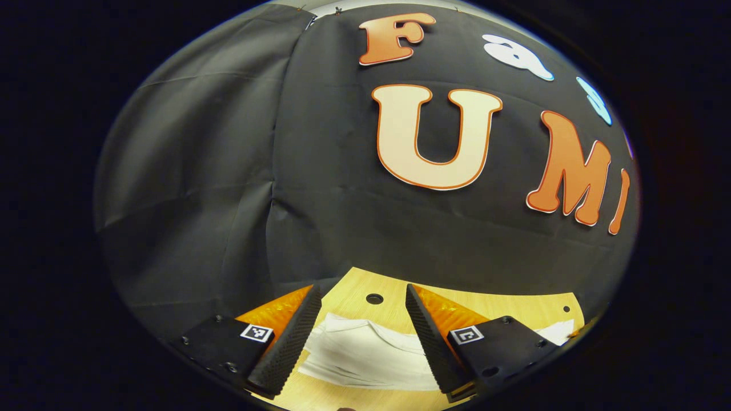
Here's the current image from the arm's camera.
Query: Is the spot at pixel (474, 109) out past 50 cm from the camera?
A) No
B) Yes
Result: A)
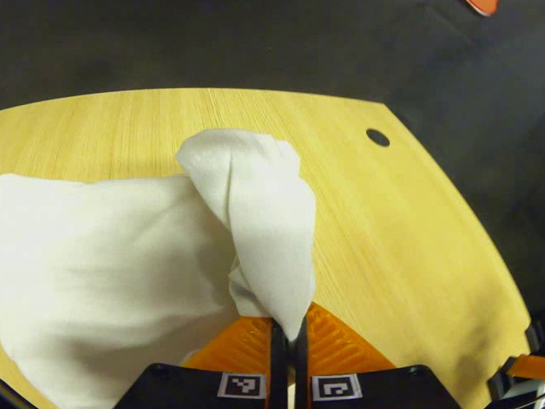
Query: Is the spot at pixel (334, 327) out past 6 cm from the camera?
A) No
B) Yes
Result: B)
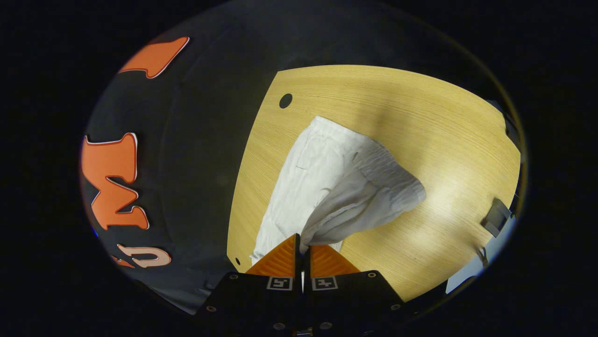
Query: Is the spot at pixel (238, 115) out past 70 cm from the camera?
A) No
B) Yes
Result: A)
